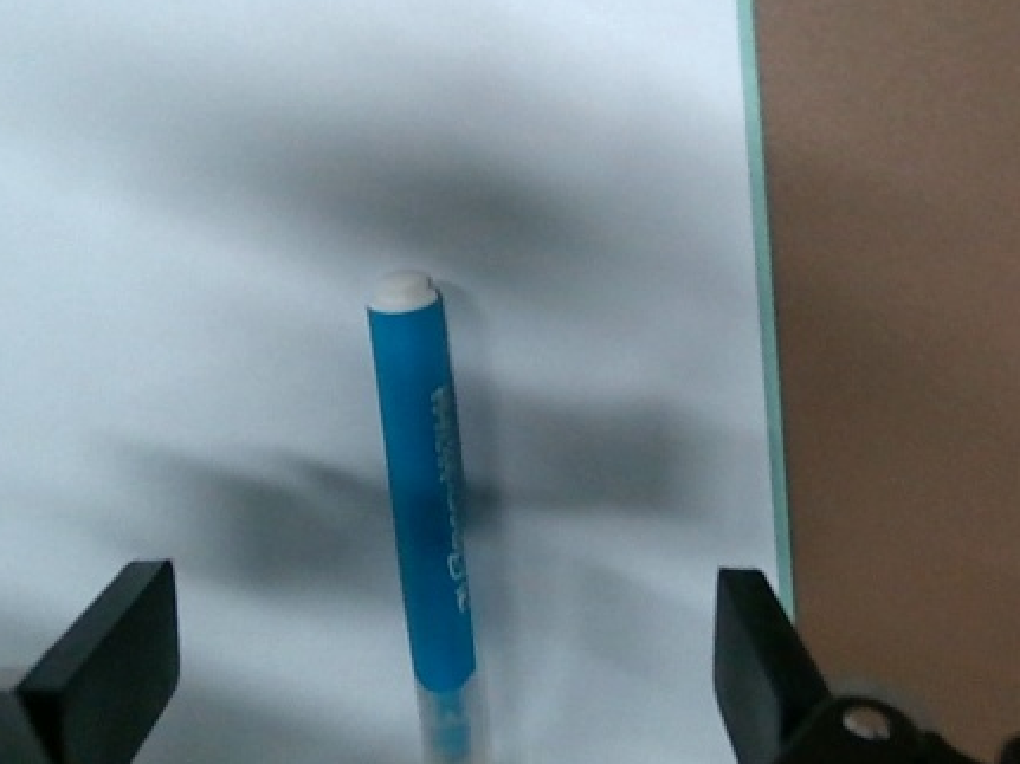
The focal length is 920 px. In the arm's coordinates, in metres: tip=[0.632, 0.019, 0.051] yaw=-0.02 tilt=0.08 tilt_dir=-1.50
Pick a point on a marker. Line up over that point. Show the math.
Marker: at (427, 502)
Where the gripper would land: (463, 487)
Gap right in the image ~ -0.008 m
Gap up in the image ~ -0.002 m
Image right, in the arm's axes = (cos(yaw), sin(yaw)) = (cos(-0.02), sin(-0.02)) = (1.000, -0.020)
Image up, in the arm's axes = (-sin(yaw), cos(yaw)) = (0.020, 1.000)
Move = gap right * image right + gap up * image up = -0.008 * (1.000, -0.020) + (-0.002) * (0.020, 1.000) = (-0.008, -0.002) m
Target = tip + move = (0.632, 0.019) + (-0.008, -0.002) = (0.624, 0.017) m
Length of the move = sqrt((-0.008)**2 + (-0.002)**2) = 0.008 m
Lined up to begin with (within 0.02 m)? 0.008 < 0.02, so yes
